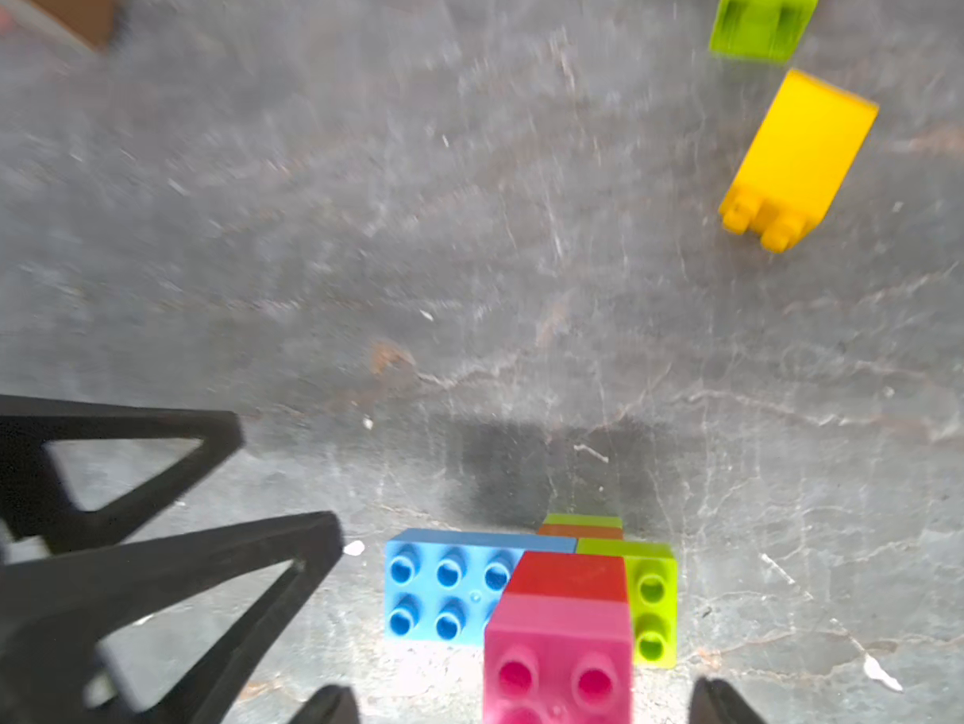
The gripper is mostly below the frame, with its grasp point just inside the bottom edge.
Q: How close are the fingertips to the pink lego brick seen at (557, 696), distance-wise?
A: around 0.6 in
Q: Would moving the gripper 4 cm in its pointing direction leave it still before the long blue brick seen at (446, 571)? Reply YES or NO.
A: YES
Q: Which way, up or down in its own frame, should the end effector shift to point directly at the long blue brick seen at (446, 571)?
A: down
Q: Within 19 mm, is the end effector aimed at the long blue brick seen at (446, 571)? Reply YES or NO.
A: NO
